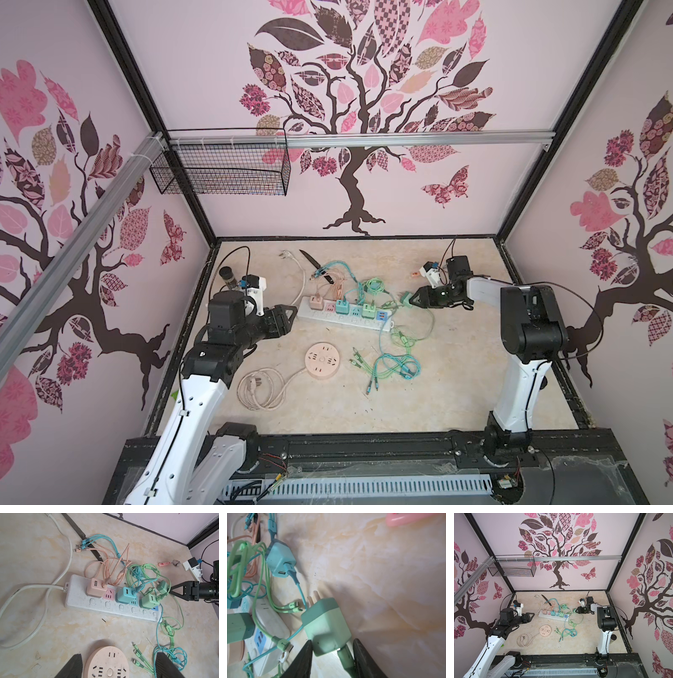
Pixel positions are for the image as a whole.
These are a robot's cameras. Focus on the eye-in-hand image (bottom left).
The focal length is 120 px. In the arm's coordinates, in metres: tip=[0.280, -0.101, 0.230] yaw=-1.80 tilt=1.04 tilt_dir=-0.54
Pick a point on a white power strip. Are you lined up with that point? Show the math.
White power strip: pixel (109, 609)
Spot straight below the gripper: (69, 662)
Offset right in the image ≈ 0.076 m
Offset up in the image ≈ 0.114 m
Image right, in the arm's axes = (cos(yaw), sin(yaw)) = (cos(-1.80), sin(-1.80)) = (-0.227, -0.974)
Image up, in the arm's axes = (-sin(yaw), cos(yaw)) = (0.974, -0.227)
Move = offset right · image right + offset up · image up = 0.076 · (-0.227, -0.974) + 0.114 · (0.974, -0.227) = (0.094, -0.100) m
Target = tip + move = (0.280, -0.101) + (0.094, -0.100) = (0.374, -0.201) m
Length of the move = √(0.094² + (-0.100)²) = 0.137 m
Lined up (within 0.02 m)? 0.137 ≥ 0.02, so no
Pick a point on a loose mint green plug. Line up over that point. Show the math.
Loose mint green plug: pixel (163, 586)
Spot straight below the gripper: (69, 662)
Offset right in the image ≈ 0.216 m
Offset up in the image ≈ 0.184 m
Image right, in the arm's axes = (cos(yaw), sin(yaw)) = (cos(-1.80), sin(-1.80)) = (-0.227, -0.974)
Image up, in the arm's axes = (-sin(yaw), cos(yaw)) = (0.974, -0.227)
Move = offset right · image right + offset up · image up = 0.216 · (-0.227, -0.974) + 0.184 · (0.974, -0.227) = (0.130, -0.252) m
Target = tip + move = (0.280, -0.101) + (0.130, -0.252) = (0.410, -0.353) m
Length of the move = √(0.130² + (-0.252)²) = 0.284 m
Lined up already (within 0.02 m)? 0.284 ≥ 0.02, so no
